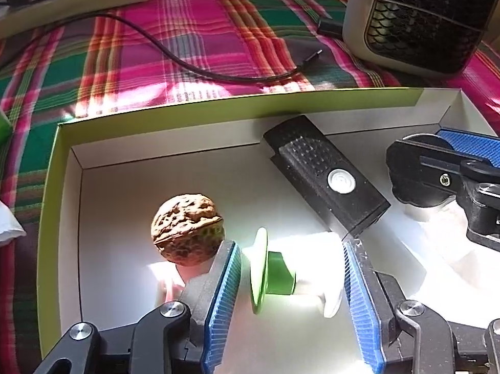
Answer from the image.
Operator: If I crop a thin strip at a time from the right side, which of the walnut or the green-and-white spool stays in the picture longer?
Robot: The walnut.
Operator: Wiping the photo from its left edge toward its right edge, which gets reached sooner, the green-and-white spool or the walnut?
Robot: The walnut.
